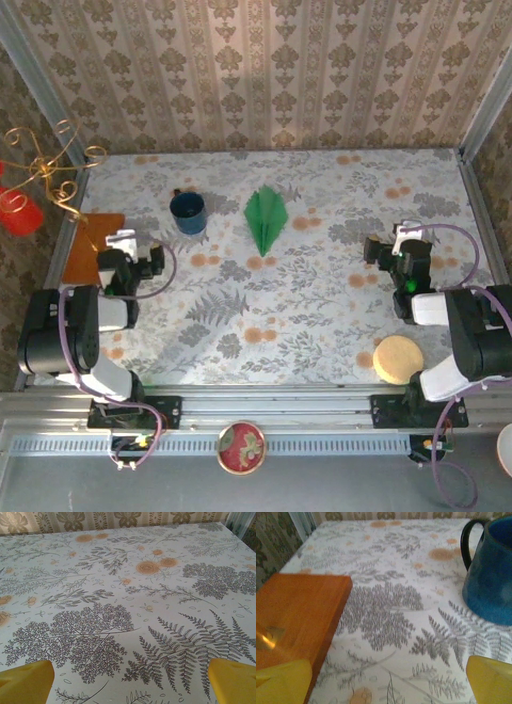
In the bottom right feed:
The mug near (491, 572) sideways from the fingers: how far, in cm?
Roughly 9.5 centimetres to the right for the mug near (491, 572).
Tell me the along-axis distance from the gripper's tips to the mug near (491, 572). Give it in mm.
About 72 millimetres.
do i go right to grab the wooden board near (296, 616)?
No.
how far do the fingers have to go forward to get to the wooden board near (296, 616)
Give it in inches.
Looks like 3.4 inches.
